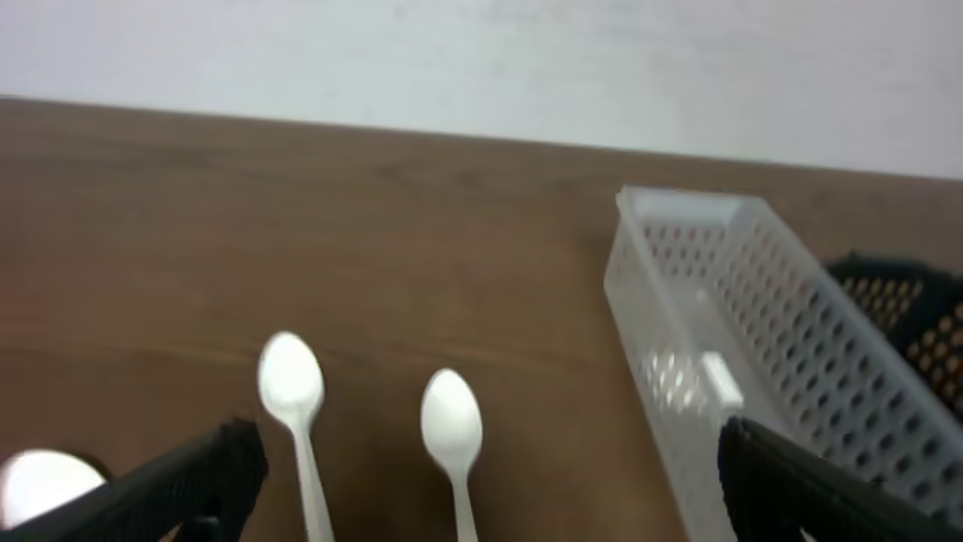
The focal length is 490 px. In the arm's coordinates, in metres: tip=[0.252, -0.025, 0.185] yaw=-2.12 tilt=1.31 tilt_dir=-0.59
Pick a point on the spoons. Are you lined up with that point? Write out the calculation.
Spoons: pixel (291, 383)
Spot straight below the gripper: below the picture
Error right in the picture ~ -0.098 m
Error up in the picture ~ 0.138 m
Picture right, in the arm's axes = (cos(yaw), sin(yaw)) = (cos(-2.12), sin(-2.12)) = (-0.522, -0.853)
Picture up, in the arm's axes = (-sin(yaw), cos(yaw)) = (0.853, -0.522)
Move = error right * picture right + error up * picture up = -0.098 * (-0.522, -0.853) + 0.138 * (0.853, -0.522) = (0.169, 0.012) m
New position = tip + move = (0.252, -0.025) + (0.169, 0.012) = (0.421, -0.013) m
Distance to move = sqrt(0.169**2 + 0.012**2) = 0.169 m
Lined up (within 0.02 m)? 0.169 >= 0.02, so no
